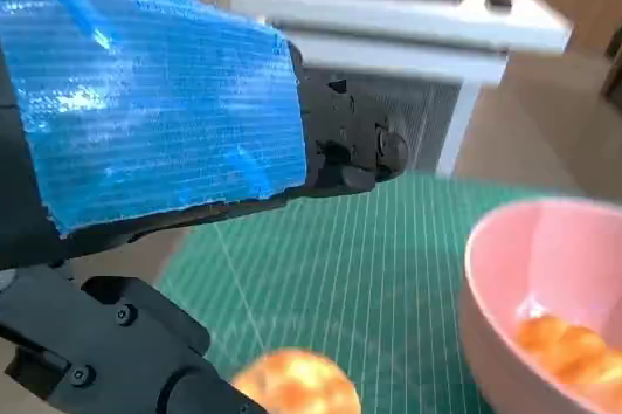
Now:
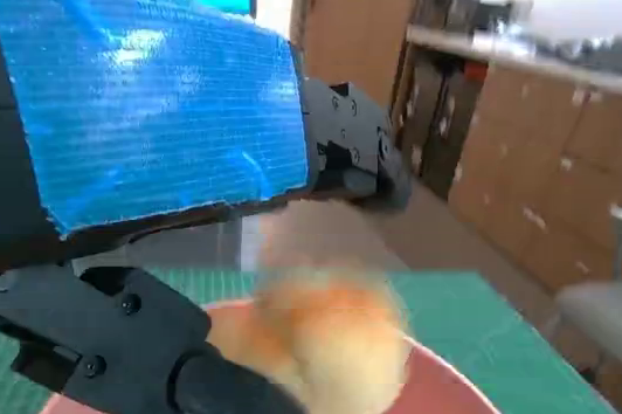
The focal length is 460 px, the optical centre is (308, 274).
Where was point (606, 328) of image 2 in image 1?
out of view
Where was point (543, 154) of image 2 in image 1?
out of view
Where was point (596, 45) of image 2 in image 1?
out of view
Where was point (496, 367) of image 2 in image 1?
out of view
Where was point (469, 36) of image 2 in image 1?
out of view
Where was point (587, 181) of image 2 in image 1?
out of view
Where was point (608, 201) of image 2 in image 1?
out of view
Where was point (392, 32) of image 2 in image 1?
out of view
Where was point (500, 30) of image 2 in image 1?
out of view
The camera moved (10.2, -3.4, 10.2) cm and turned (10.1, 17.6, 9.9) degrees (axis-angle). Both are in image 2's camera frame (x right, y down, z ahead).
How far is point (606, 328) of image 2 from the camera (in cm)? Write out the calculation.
Match in image 1: out of view, so can't triangulate
Depth ≈ 107.2 cm
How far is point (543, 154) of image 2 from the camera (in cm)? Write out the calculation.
Match in image 1: out of view, so can't triangulate
Depth ≈ 199.8 cm
